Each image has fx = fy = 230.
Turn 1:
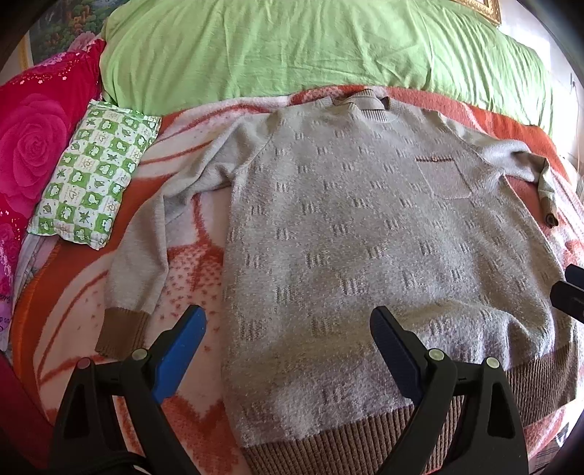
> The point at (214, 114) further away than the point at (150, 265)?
yep
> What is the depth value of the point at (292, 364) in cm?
15.7 cm
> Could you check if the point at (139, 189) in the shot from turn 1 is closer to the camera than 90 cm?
yep
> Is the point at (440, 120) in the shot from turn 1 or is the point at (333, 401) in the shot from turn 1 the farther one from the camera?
the point at (440, 120) in the shot from turn 1
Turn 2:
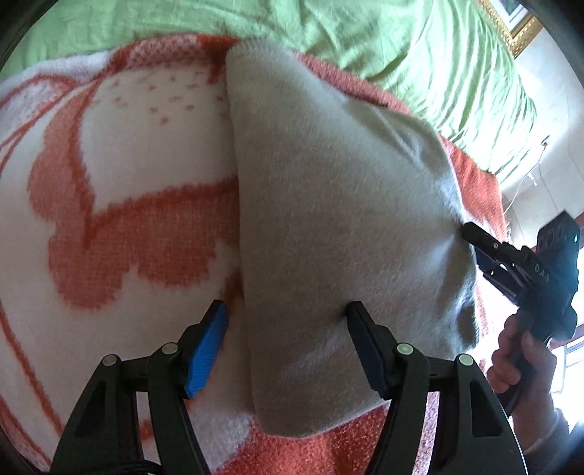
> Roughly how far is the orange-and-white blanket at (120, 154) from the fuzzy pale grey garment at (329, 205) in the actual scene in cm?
14.5 cm
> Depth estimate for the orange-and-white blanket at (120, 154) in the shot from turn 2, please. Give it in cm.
11.4 cm
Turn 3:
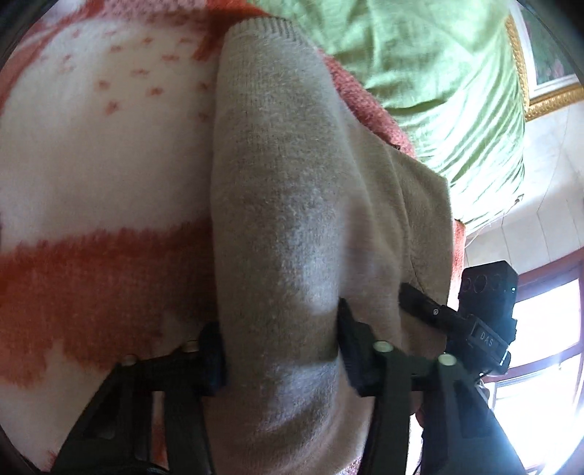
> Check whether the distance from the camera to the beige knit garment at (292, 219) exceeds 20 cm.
nope
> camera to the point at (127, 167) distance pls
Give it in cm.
7.5 cm
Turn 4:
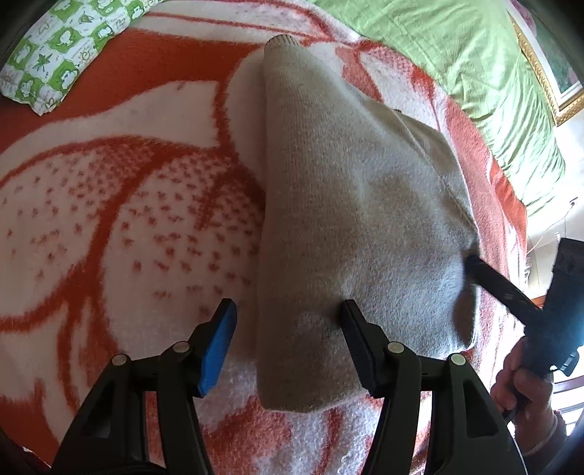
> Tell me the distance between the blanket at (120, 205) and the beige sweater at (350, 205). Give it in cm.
15.8 cm
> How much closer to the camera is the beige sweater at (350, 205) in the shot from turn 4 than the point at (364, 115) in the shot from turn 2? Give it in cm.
4.7 cm
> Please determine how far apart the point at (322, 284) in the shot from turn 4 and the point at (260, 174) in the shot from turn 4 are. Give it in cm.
10.9 cm
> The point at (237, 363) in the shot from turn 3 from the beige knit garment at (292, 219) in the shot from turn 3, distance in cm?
6.1 cm
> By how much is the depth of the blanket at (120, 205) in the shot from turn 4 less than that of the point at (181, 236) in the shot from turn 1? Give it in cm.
16.4 cm
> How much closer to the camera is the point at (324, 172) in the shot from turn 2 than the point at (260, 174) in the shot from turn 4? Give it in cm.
4.6 cm
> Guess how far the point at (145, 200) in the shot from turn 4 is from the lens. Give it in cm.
13.7 cm
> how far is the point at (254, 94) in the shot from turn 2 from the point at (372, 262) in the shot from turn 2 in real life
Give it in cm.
14.3 cm
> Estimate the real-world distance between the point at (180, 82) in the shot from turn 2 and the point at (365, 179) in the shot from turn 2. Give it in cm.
18.0 cm
